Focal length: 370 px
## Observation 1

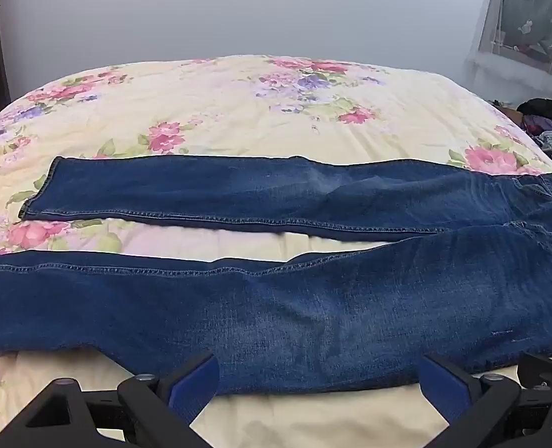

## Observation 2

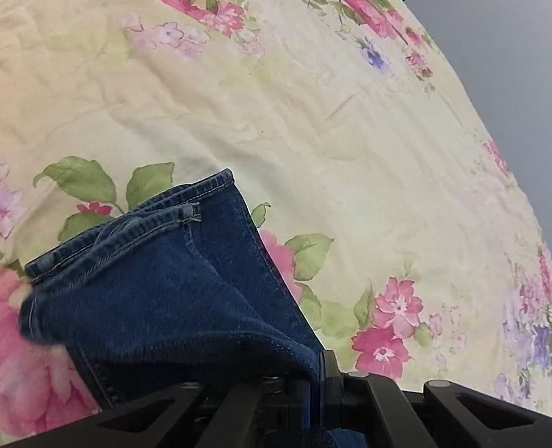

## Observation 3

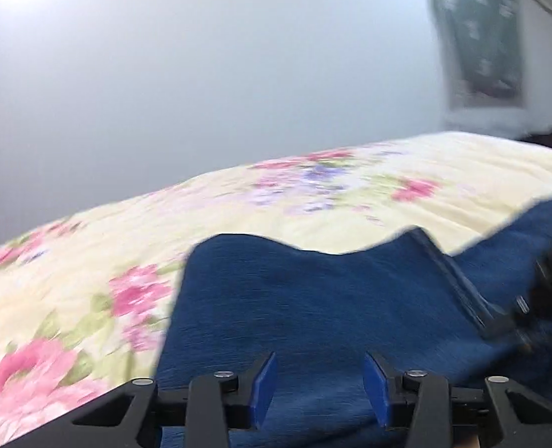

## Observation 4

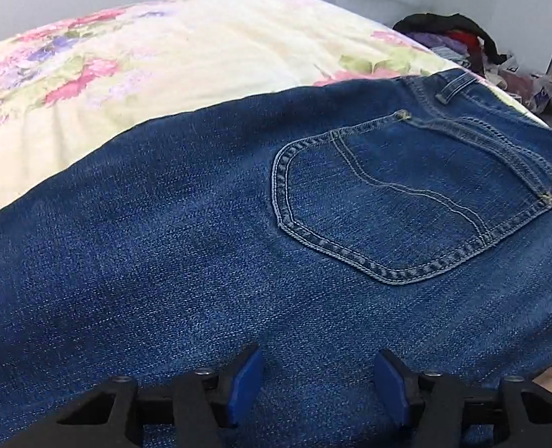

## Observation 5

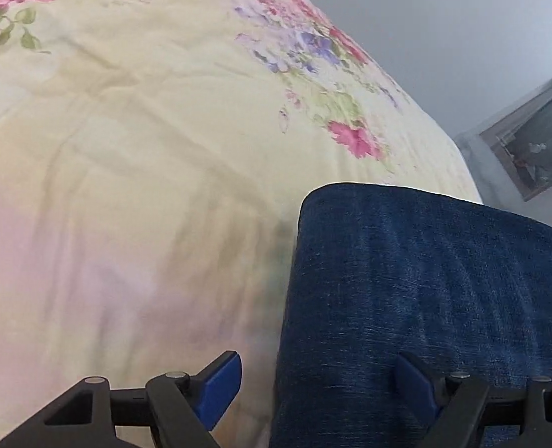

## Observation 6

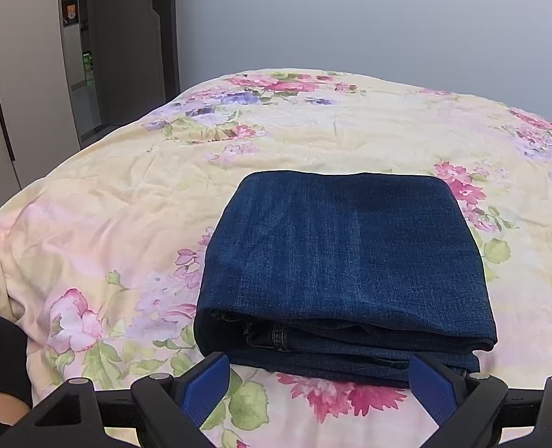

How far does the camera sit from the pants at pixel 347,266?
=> The distance between the lens and the pants at pixel 347,266 is 29.0 cm.
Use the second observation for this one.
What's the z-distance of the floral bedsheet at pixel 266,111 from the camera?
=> The floral bedsheet at pixel 266,111 appears at a camera distance of 38.3 cm.
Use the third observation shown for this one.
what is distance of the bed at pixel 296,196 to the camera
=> The depth of the bed at pixel 296,196 is 68.9 cm.
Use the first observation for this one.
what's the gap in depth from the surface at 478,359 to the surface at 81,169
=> Taking the surface at 478,359 as the reference, the surface at 81,169 is farther away by 28.0 cm.
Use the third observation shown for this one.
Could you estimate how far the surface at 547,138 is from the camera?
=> From the lens, the surface at 547,138 is about 232.7 cm away.
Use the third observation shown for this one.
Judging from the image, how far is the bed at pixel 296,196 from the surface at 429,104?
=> As the crow flies, the bed at pixel 296,196 to the surface at 429,104 is 208.2 cm.
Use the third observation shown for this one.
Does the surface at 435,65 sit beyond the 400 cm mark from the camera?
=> no
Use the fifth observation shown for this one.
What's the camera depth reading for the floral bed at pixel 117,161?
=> Along the camera's viewing axis, the floral bed at pixel 117,161 is 22.8 cm out.
